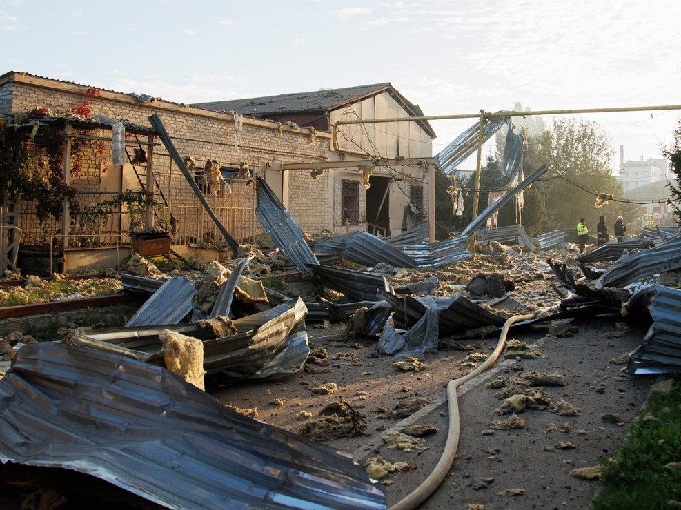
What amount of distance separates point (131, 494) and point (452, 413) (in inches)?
95.9

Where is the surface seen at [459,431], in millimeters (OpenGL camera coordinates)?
(879, -1298, -4525)

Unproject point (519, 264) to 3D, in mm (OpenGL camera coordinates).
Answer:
(5257, -269, -17949)

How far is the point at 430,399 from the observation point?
219 inches

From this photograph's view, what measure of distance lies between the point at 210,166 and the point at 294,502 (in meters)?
13.6

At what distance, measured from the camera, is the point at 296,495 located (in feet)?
10.7

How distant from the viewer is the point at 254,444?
139 inches

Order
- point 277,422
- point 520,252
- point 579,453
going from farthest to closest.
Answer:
point 520,252 → point 277,422 → point 579,453

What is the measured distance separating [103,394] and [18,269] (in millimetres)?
9704

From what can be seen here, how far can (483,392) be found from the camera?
5.66 metres

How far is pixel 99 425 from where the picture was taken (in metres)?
3.72

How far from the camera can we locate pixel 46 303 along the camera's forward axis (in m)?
8.44

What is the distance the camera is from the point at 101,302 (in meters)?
9.10

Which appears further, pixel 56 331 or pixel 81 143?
pixel 81 143

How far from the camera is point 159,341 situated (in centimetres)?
526

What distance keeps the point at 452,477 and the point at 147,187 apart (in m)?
12.2

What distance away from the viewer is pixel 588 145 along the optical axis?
132 feet

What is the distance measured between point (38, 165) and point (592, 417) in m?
11.9

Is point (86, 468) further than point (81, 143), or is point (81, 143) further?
point (81, 143)

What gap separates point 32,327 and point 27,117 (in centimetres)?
634

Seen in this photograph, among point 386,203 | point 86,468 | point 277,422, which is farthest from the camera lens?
point 386,203

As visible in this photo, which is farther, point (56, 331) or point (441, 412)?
point (56, 331)

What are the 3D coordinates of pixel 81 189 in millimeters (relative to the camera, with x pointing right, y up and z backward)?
(-6019, 1530, -14069)
